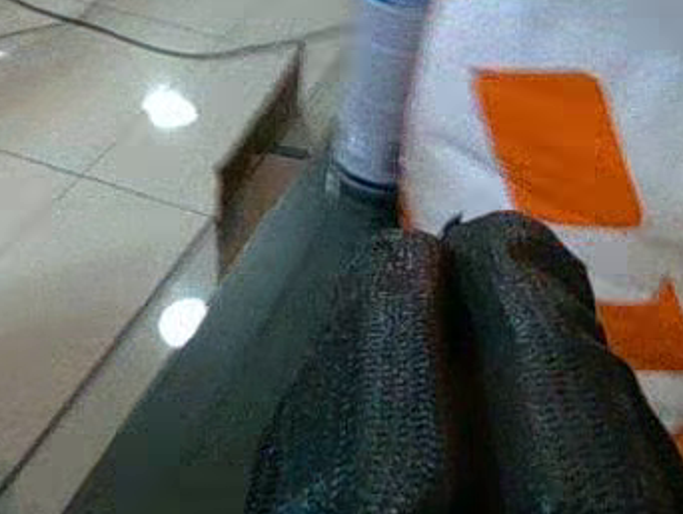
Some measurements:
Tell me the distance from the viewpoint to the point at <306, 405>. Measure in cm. 6.8 cm
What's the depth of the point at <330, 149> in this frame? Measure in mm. 566 mm
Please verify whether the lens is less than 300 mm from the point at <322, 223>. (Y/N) N
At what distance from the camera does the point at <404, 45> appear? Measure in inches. 17.0 in
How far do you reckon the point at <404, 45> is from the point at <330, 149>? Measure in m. 0.145 m
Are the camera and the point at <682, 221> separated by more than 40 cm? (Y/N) N
